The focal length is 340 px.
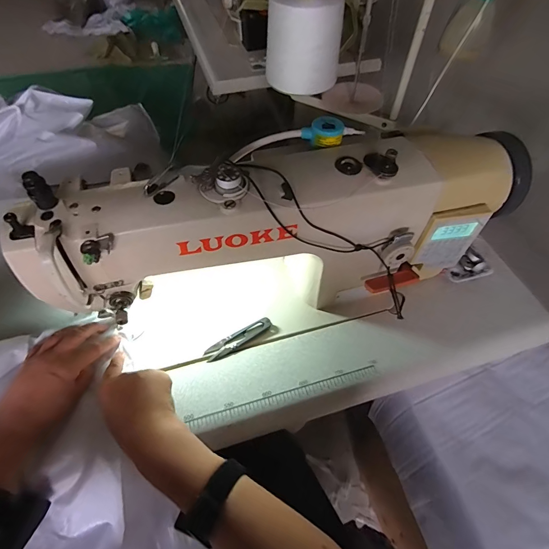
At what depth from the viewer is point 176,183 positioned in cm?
35.9

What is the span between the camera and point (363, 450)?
106.7cm

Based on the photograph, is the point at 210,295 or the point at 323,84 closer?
the point at 210,295

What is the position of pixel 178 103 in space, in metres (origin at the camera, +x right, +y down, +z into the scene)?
(-0.717, -1.274, 2.541)

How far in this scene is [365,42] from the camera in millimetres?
1060

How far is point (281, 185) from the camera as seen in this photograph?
36.0 cm

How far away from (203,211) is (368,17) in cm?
104.6

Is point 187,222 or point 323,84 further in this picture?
point 323,84

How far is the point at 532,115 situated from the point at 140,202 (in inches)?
34.38

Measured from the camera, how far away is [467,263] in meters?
0.594

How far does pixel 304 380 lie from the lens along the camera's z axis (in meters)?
0.465

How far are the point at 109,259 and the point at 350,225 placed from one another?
26.2cm

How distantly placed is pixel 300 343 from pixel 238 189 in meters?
0.252

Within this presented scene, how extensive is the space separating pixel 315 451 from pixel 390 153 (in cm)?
103.9

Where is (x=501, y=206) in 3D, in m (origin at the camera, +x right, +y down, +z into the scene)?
(0.299, -0.089, 0.448)

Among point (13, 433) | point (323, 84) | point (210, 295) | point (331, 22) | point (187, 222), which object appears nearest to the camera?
point (187, 222)

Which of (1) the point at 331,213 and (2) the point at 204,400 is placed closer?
(1) the point at 331,213

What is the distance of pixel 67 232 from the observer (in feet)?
1.037

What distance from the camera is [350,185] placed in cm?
36.8

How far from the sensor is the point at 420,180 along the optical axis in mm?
381

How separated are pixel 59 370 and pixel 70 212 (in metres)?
0.206

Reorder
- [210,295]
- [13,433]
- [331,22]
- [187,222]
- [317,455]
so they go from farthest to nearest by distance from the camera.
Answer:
[317,455] > [331,22] > [210,295] > [13,433] > [187,222]

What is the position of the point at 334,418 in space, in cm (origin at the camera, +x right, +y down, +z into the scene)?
(20.0, 47.5, 113.9)
